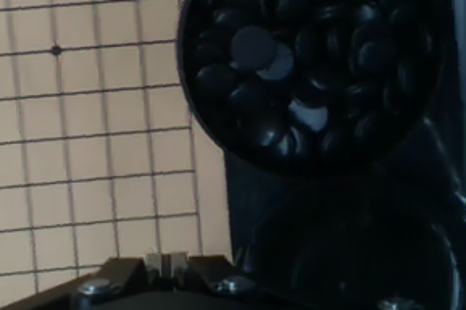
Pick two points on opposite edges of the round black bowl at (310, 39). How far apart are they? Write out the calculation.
Physical size ~ 12.7 cm
Opposite edges: (176, 45), (439, 45)
Apparent size = 439 - 176 = 263 px
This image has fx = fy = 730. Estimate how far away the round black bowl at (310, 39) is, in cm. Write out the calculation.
Depth = focal length * physical size / apparent size = 730 * 12.7 / 263 = 35.3 cm
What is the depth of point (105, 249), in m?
0.395
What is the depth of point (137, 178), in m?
0.392
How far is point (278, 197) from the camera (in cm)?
39.6
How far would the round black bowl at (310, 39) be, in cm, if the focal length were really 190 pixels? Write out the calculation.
Depth = focal length * physical size / apparent size = 190 * 12.7 / 263 = 9.2 cm
